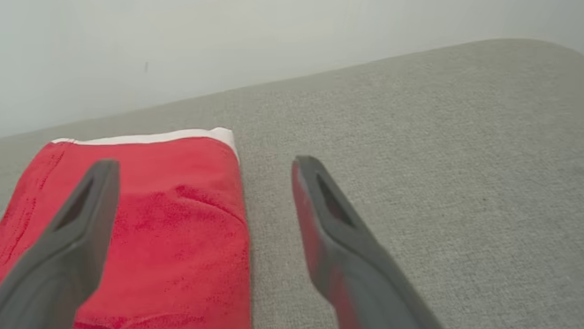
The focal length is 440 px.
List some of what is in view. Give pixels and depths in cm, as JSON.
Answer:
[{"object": "folded garment", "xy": [148, 259], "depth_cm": 22.6}]

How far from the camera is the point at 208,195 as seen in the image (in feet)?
0.83

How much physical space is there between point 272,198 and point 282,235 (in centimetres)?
3.6

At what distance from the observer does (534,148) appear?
1.083ft

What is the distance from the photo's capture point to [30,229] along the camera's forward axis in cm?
24.3

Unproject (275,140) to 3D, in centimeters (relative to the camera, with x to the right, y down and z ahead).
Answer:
(-1.4, -2.1, 36.7)

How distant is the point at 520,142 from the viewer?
33.6 cm

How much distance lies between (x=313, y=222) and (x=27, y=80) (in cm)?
65.2

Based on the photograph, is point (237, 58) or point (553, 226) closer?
point (553, 226)

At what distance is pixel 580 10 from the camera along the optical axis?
64.7cm

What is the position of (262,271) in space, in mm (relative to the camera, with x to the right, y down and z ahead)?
(-18, 63, 258)

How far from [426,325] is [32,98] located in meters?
0.69

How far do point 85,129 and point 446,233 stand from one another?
0.37 m

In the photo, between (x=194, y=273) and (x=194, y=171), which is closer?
(x=194, y=273)

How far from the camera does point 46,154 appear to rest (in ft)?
0.97

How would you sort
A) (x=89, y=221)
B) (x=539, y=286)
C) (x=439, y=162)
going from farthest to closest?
(x=439, y=162) > (x=539, y=286) > (x=89, y=221)

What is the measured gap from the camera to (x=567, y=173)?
1.005ft

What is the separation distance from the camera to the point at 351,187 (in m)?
0.31
